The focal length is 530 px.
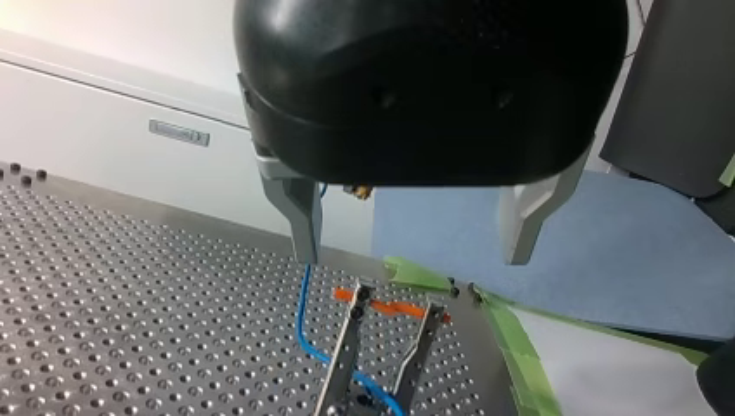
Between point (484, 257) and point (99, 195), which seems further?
point (484, 257)

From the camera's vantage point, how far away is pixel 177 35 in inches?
47.49

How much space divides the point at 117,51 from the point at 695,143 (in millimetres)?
1260

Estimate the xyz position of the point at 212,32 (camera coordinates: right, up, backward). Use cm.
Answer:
(-36.9, 44.1, -121.1)

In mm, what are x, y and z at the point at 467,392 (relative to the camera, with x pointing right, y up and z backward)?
(78, -140, -439)

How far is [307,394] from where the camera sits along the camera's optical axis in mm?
378

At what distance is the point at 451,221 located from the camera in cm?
86.0

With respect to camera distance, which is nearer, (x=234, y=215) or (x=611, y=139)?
(x=234, y=215)

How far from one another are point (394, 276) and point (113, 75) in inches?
31.44

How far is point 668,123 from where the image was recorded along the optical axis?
1.096 metres

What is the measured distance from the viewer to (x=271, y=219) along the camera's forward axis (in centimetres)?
111.2

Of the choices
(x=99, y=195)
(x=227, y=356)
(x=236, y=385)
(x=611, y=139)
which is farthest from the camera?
(x=611, y=139)

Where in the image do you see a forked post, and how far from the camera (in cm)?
(351, 345), 17.5 cm

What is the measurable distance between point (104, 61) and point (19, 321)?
3.243 ft

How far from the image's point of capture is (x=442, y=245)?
0.792 meters

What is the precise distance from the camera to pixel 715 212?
1029 mm

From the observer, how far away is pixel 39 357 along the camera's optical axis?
340 mm

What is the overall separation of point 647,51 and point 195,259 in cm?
105.0

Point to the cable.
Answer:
(300, 304)
